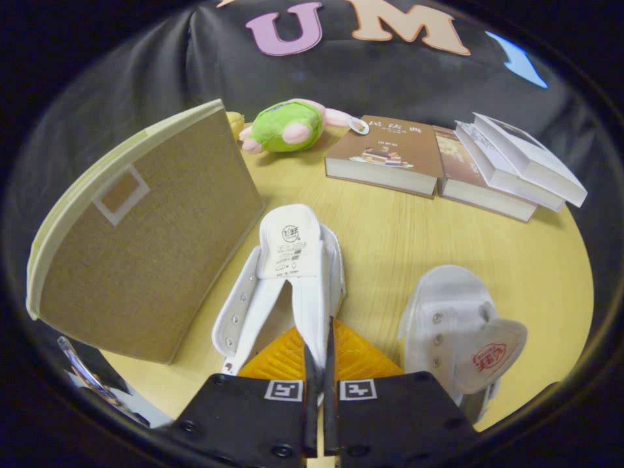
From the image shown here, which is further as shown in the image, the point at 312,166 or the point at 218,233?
the point at 312,166

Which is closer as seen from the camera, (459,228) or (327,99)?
(459,228)

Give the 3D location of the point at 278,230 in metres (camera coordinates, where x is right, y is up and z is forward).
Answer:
(-0.026, 0.003, 0.166)

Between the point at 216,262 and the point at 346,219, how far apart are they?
16.5 centimetres

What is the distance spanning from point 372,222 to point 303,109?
27.0 centimetres

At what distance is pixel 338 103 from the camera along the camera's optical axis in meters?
0.638

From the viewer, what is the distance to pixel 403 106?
1.794 feet

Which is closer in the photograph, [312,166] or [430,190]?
[430,190]

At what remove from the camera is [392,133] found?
1.165 ft

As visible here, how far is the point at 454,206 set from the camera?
0.247 metres

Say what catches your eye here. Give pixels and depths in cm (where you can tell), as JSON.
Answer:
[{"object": "box", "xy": [142, 240], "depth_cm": 12.7}, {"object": "white canvas shoe", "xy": [286, 279]}]

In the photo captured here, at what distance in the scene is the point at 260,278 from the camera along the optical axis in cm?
15.1

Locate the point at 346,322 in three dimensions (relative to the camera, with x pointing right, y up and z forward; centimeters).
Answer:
(2.9, -8.7, 16.8)

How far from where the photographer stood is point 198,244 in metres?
0.193

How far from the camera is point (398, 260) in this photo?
8.05 inches

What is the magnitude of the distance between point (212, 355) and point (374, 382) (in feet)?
0.544

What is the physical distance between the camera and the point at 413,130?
369 mm

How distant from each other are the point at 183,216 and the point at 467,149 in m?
0.455
